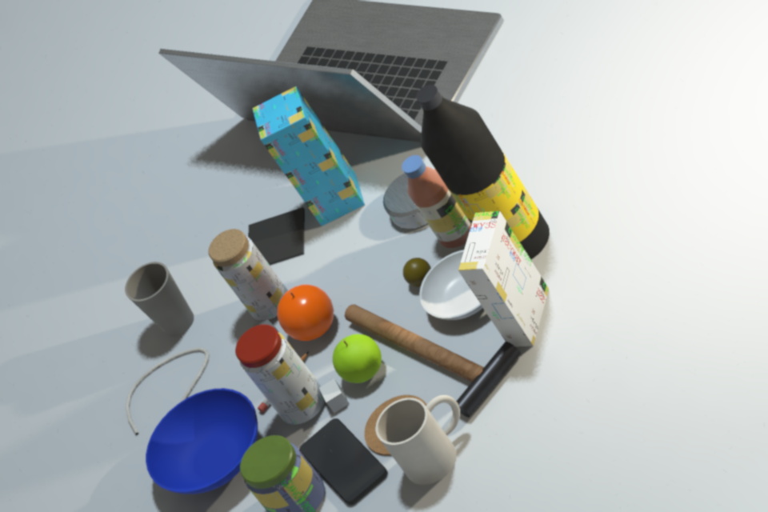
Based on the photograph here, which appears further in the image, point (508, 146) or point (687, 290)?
point (508, 146)

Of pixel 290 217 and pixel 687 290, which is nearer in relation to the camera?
pixel 687 290

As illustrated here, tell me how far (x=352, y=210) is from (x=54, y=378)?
496 mm

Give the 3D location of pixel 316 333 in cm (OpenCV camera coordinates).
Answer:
(-9.2, 10.6, 402.4)

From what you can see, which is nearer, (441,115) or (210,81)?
(441,115)

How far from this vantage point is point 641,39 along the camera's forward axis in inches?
163.42

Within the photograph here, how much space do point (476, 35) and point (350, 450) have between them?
0.724 metres

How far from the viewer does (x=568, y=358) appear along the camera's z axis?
150.97 inches

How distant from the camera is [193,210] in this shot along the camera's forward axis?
433.6 cm

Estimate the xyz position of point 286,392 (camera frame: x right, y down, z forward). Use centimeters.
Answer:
(-13.0, 18.1, 391.3)

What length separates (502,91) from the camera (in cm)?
420.7

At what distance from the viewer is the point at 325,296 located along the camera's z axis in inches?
158.66

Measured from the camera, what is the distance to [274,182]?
4.297 meters

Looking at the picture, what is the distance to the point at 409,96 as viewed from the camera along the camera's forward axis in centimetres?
426.7

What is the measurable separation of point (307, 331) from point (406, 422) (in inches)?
10.51

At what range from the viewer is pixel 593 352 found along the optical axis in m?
3.823

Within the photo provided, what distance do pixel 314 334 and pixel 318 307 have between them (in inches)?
1.57
